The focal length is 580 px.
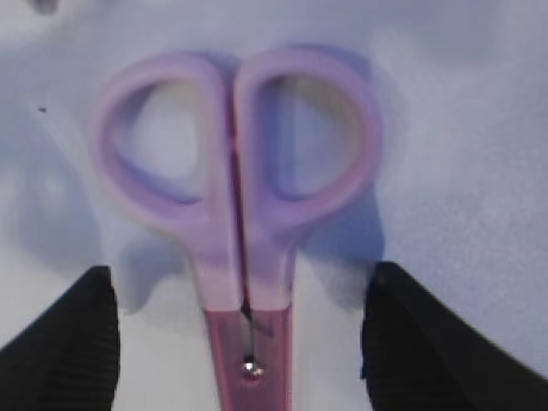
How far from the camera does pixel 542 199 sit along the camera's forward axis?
11.4 cm

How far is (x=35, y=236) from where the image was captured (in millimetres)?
122

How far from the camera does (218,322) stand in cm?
12.6

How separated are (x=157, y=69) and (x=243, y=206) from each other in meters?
0.031

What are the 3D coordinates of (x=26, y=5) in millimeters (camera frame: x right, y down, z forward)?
(-42, -34, 96)

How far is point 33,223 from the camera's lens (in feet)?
0.393

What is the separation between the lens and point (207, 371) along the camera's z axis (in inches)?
5.53

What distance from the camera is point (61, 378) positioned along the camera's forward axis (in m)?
0.086

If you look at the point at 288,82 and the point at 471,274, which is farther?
the point at 471,274

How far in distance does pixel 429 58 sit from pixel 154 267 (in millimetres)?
69

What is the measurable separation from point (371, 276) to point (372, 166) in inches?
1.06

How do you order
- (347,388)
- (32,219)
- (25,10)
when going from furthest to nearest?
(347,388), (32,219), (25,10)

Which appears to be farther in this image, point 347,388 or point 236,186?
point 347,388

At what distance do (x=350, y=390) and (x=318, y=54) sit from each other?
0.268 feet

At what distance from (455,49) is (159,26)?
51 millimetres

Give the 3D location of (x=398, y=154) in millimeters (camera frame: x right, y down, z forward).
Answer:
(23, -10, 110)

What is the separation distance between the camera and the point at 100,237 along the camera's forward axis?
121 mm

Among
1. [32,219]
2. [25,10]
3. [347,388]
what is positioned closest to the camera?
[25,10]

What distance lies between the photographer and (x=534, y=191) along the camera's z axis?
11.4cm

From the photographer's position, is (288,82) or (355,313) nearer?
(288,82)

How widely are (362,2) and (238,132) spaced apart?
31 mm

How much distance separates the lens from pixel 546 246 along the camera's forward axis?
0.120 m

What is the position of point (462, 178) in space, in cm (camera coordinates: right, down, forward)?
(3.5, -0.5, 11.2)
